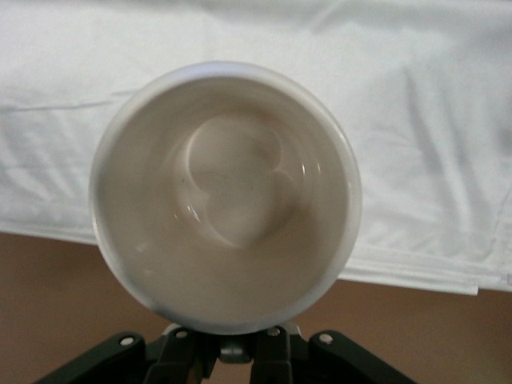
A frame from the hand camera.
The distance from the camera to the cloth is 33.0 centimeters.
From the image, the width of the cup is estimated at 10.1 centimeters.
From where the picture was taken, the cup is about 17.1 centimeters away.
